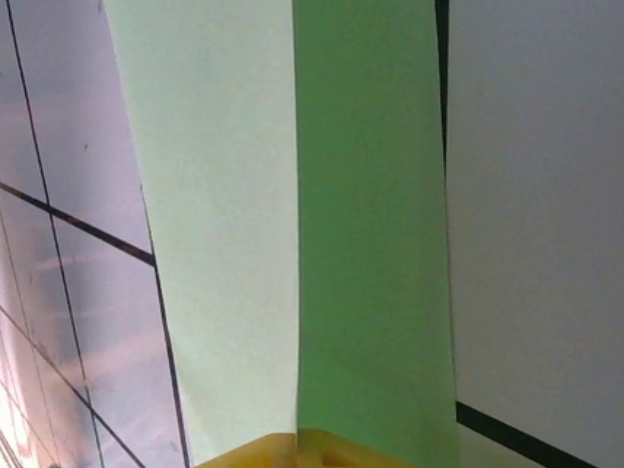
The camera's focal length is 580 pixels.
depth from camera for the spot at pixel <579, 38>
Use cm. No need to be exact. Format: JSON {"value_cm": 7}
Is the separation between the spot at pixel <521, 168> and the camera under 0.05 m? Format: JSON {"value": false}
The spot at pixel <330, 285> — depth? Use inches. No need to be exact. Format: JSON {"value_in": 4}
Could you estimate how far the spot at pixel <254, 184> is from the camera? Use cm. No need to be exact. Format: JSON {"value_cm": 11}
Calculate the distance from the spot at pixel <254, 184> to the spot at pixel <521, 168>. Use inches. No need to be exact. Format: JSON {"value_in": 2}
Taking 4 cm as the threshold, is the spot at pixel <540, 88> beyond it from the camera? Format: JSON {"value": true}
